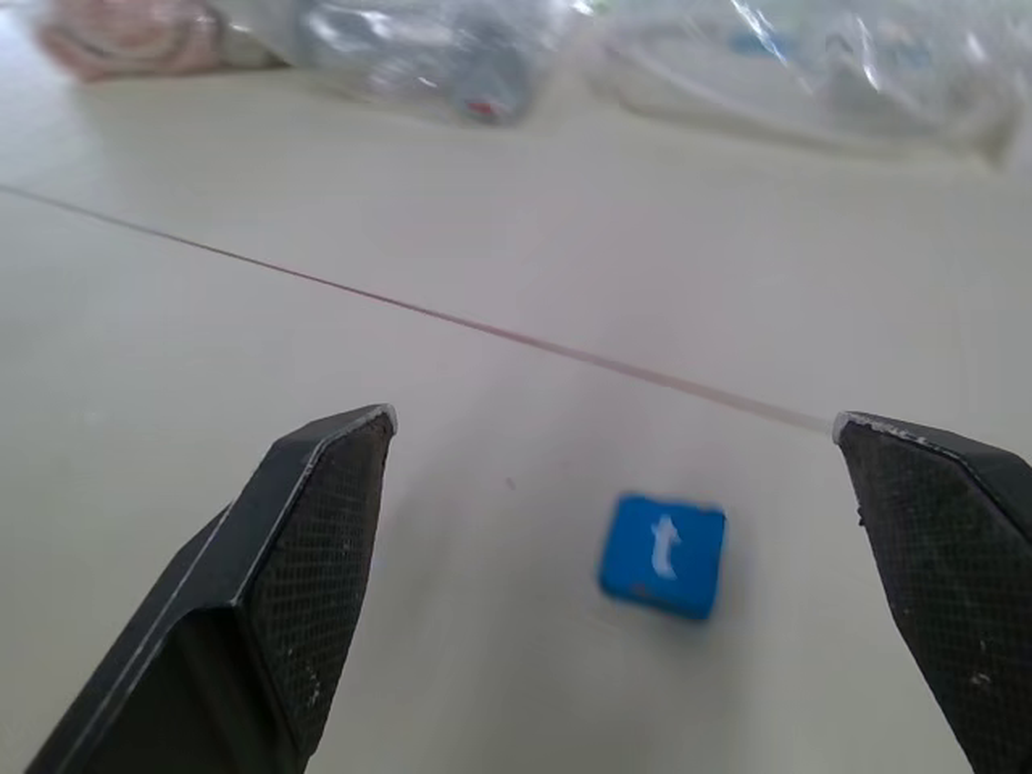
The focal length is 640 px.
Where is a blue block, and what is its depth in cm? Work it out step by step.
Location: (661, 560)
Edges: (607, 548), (718, 565)
Span in pixels = sqrt((718 - 607)**2 + (565 - 548)**2) = 112 px
Physical span ~ 2.7 cm
Depth = focal length * physical span / span in pixels = 640 * 2.7 / 112 = 15.4 cm
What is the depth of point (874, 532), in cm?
9.1
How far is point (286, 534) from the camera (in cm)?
6.5
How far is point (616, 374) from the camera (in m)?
0.23
